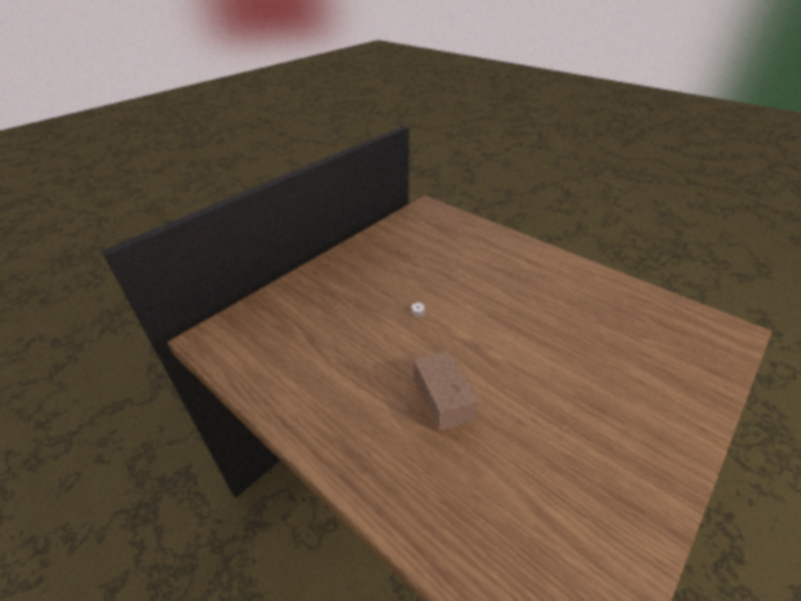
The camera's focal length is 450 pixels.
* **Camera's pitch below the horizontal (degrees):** 40°
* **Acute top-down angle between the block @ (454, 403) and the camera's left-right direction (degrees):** 71°
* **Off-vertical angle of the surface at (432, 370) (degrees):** 90°
